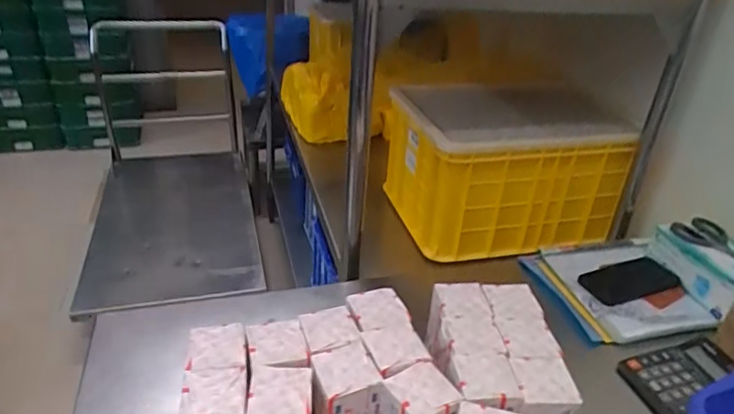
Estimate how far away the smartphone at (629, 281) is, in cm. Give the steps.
Edges: (577, 278), (681, 285)
Real size across the view ≈ 18.2 cm
Size in pixels = √((681 − 577)² + (285 − 278)²) = 104 px
Focal length ≈ 540 px
Depth = focal length × real size ÷ size in pixels = 540 × 18.2 ÷ 104 = 94.5 cm
